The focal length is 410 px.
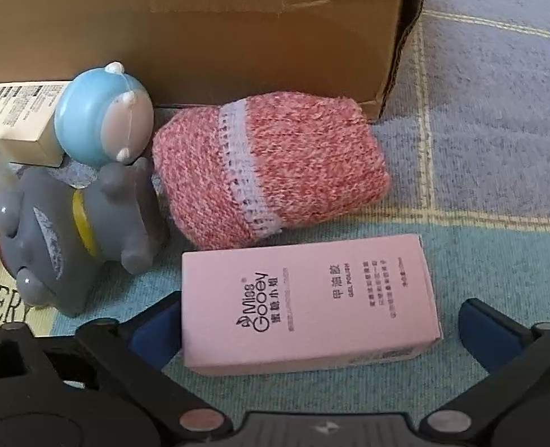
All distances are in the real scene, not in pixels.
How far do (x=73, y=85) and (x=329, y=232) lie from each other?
12.7 centimetres

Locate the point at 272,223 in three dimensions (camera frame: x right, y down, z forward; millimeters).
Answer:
(-1, 0, 148)

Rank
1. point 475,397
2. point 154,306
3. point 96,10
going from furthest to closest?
point 96,10
point 154,306
point 475,397

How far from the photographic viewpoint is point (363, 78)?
0.539 feet

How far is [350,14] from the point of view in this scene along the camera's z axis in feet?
0.44

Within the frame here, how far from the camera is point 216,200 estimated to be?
0.14 m

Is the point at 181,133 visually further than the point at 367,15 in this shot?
Yes

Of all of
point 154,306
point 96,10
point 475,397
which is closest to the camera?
point 475,397

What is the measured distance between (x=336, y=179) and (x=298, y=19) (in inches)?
2.38

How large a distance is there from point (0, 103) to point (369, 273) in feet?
0.68

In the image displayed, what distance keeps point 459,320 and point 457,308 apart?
15mm

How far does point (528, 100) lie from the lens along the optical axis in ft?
0.63

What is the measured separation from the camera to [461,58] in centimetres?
20.9

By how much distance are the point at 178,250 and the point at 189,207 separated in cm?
2.9

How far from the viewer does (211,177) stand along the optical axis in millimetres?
145

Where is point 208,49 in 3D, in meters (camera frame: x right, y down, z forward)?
(-0.029, -0.070, 0.160)

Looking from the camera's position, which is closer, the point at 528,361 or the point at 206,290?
the point at 528,361

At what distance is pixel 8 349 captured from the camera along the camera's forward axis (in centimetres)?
7.6

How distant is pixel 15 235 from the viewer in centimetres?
13.1

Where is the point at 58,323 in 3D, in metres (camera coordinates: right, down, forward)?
(-0.091, 0.042, 0.156)

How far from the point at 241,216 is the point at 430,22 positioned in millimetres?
181

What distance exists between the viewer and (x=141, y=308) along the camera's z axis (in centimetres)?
15.7

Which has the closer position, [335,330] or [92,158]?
[335,330]
